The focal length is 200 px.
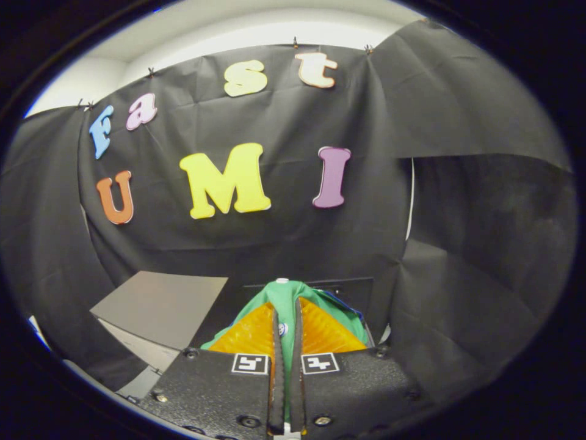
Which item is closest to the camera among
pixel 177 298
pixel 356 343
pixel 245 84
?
pixel 356 343

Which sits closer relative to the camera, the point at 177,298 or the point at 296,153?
the point at 177,298

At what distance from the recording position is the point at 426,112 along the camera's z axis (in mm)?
469

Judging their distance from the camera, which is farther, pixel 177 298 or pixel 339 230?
pixel 339 230

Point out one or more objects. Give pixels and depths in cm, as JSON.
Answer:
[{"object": "green garment", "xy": [284, 296], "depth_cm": 13.7}, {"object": "machine", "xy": [348, 290], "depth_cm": 49.7}]

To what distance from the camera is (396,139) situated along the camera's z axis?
68.0 centimetres

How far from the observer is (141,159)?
27.26 inches

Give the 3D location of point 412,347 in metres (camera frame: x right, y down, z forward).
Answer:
(0.626, 0.754, 0.650)

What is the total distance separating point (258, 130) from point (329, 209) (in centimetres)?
49.9

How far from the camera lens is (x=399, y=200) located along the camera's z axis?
0.765 meters

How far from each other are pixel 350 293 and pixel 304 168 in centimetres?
56.6

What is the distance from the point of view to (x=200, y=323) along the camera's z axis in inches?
13.59

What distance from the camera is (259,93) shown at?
0.661m

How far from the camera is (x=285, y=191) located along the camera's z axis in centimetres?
80.9

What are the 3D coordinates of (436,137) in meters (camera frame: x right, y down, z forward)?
(0.496, -0.328, 0.481)

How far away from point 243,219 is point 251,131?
0.427 m

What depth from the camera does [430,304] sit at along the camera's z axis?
638 mm

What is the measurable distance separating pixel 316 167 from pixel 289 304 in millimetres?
742
